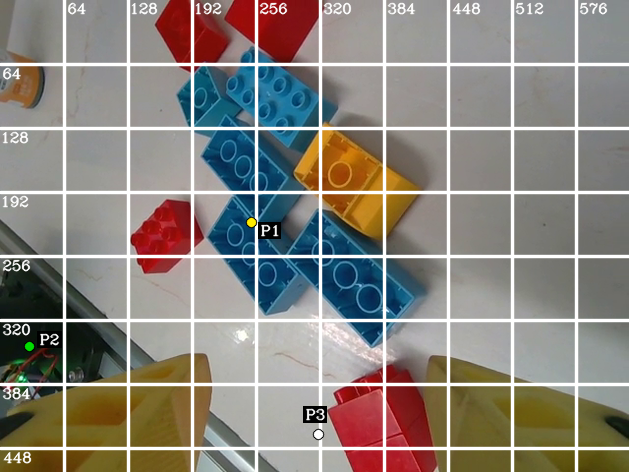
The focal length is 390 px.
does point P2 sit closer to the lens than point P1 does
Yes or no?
no
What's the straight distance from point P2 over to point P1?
approximately 28 centimeters
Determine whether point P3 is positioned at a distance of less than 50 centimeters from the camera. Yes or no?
yes
